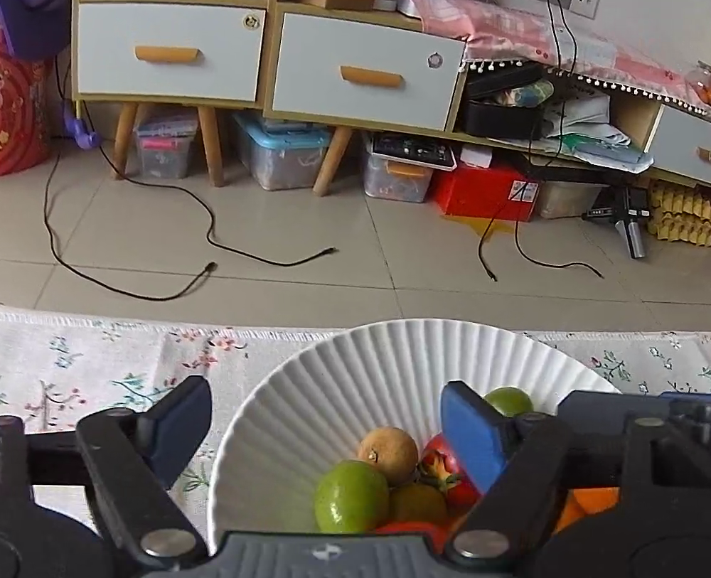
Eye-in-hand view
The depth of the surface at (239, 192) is 107.4 cm.
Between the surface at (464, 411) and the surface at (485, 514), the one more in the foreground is the surface at (485, 514).
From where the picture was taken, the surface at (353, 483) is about 18.1 cm away.
